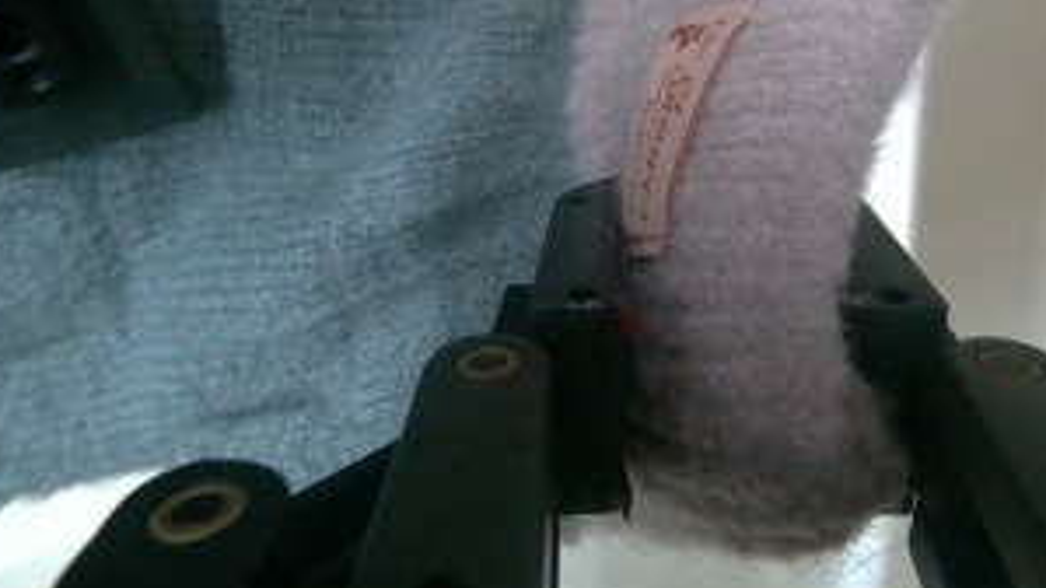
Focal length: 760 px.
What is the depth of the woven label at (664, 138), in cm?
9.9
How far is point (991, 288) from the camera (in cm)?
17.9
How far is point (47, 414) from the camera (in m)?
0.12
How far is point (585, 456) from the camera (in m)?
0.08
